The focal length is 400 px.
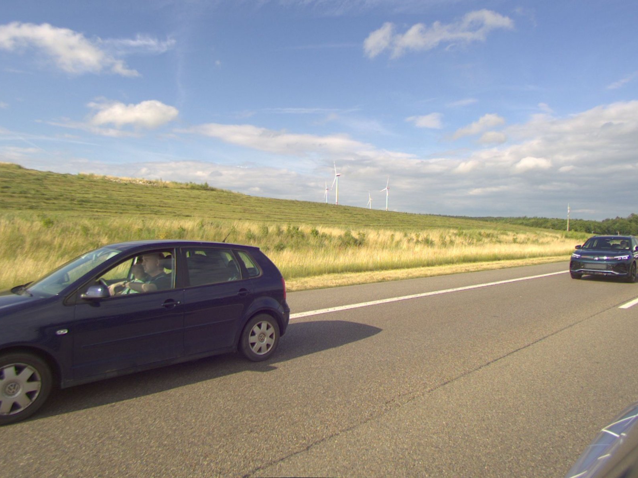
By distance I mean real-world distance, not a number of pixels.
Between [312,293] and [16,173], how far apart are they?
61.1 metres

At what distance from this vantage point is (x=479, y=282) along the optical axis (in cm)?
1358

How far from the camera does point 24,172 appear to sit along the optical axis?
5449 cm

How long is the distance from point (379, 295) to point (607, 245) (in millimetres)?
10456

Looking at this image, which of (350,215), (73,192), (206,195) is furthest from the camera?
(350,215)

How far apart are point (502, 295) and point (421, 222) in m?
68.6

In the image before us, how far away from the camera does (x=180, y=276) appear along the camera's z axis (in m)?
4.17

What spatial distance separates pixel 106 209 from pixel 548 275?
36.6 m

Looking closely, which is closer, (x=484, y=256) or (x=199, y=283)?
(x=199, y=283)

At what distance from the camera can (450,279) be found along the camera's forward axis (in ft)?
48.7

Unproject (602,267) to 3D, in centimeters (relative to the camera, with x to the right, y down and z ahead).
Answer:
(1003, 96, 1464)

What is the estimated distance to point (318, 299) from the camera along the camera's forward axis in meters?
9.57

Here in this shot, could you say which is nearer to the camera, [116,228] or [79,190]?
[116,228]

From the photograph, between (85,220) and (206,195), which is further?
(206,195)

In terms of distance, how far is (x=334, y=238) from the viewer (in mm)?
37455

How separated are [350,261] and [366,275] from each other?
2294 mm

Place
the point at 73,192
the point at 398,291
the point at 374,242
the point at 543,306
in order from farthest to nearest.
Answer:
the point at 73,192 → the point at 374,242 → the point at 398,291 → the point at 543,306

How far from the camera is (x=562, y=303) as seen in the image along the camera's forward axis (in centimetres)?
932

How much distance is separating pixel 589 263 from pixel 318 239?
21329mm

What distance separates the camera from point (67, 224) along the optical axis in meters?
24.6

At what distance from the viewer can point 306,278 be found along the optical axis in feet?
49.9

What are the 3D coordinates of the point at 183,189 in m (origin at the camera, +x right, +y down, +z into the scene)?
(-25.66, -8.97, 73.25)

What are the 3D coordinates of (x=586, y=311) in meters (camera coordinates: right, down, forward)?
(5.37, 1.40, 8.30)
